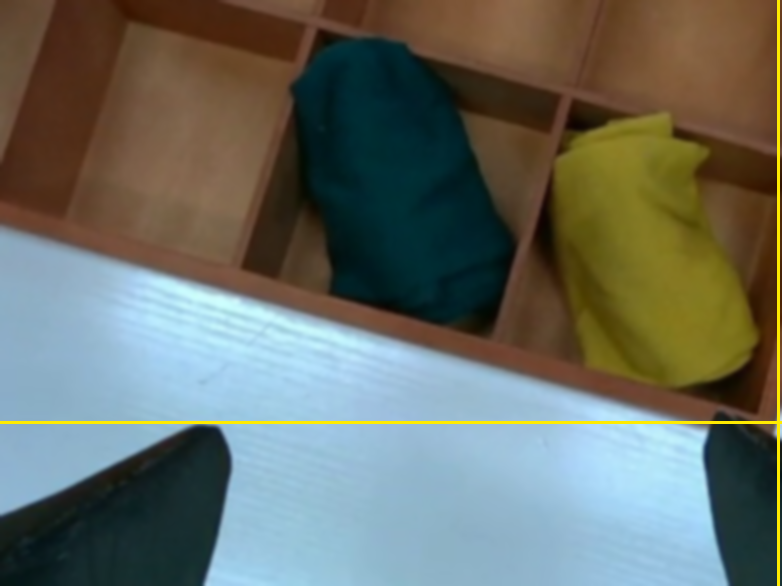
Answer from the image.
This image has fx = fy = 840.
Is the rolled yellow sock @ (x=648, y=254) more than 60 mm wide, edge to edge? No.
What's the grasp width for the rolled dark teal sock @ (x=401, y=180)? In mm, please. 53
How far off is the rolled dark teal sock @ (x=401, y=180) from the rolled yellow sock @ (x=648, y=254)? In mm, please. 77
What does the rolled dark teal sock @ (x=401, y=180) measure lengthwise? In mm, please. 89
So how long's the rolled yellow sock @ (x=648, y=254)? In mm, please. 85
